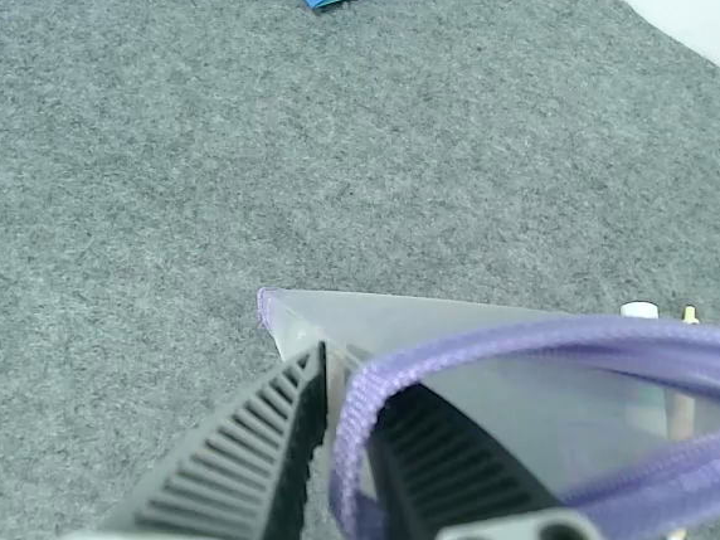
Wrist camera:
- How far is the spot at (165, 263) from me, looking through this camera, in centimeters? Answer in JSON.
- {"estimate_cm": 31.4}
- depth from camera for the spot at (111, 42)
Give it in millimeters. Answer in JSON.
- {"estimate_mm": 374}
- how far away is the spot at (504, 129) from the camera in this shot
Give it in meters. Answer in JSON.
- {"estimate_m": 0.389}
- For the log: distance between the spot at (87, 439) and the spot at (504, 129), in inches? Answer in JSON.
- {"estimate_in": 12.2}
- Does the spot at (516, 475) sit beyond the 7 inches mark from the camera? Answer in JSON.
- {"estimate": false}
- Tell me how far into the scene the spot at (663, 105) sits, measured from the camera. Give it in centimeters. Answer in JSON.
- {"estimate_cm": 42.1}
